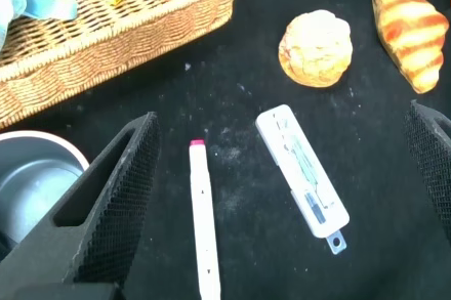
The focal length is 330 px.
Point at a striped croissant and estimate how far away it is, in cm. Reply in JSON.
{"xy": [412, 27], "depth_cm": 36.6}
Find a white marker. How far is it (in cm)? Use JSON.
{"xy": [201, 183], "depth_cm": 27.6}
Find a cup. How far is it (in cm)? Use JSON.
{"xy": [9, 177], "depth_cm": 24.6}
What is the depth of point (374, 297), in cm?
29.6
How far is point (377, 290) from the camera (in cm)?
29.9
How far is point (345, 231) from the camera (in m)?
0.309
